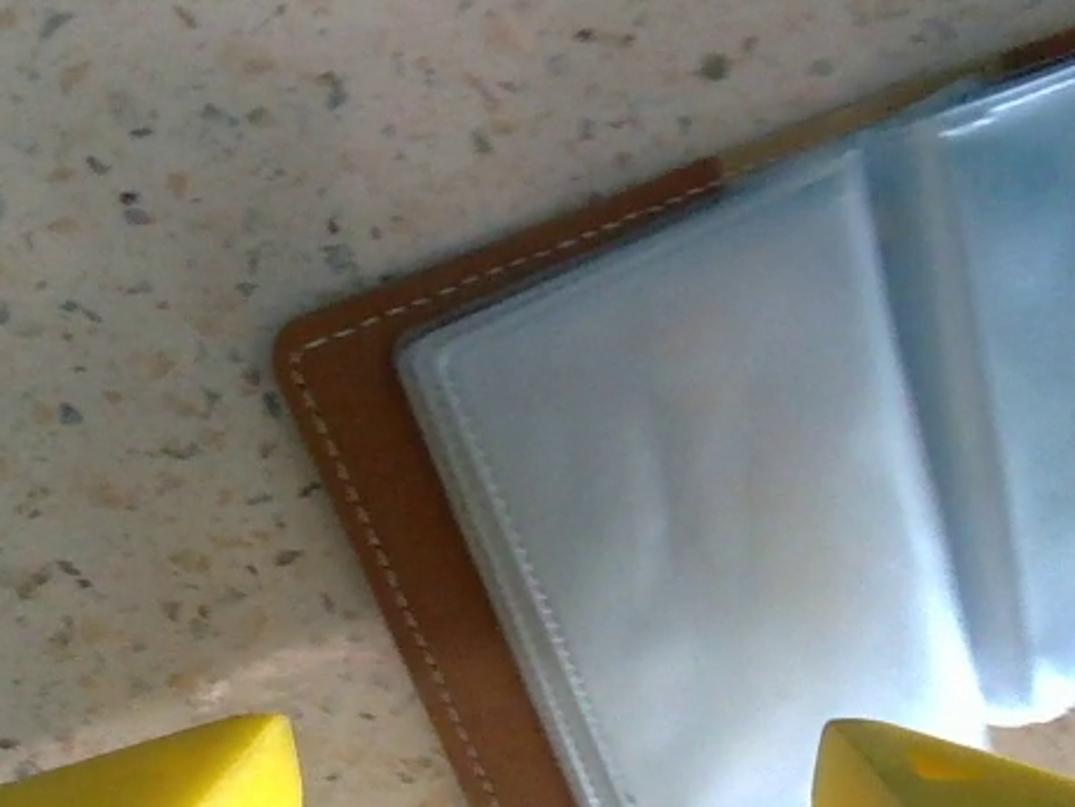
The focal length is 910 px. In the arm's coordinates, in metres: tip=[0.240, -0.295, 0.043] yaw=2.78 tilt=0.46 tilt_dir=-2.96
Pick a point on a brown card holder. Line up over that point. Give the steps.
Brown card holder: pixel (337, 373)
Going straight down, the gripper lands at: (478, 654)
Offset right in the picture ≈ -0.015 m
Offset up in the picture ≈ 0.037 m
Picture right, in the arm's axes = (cos(yaw), sin(yaw)) = (cos(2.78), sin(2.78)) = (-0.935, 0.354)
Picture up, in the arm's axes = (-sin(yaw), cos(yaw)) = (-0.354, -0.935)
Move = offset right * picture right + offset up * picture up = -0.015 * (-0.935, 0.354) + 0.037 * (-0.354, -0.935) = (0.001, -0.040) m
Target = tip + move = (0.240, -0.295) + (0.001, -0.040) = (0.241, -0.335) m
Distance to move = sqrt(0.001^2 + (-0.040)^2) = 0.040 m
Lined up already (within 0.02 m)? 0.040 >= 0.02, so no
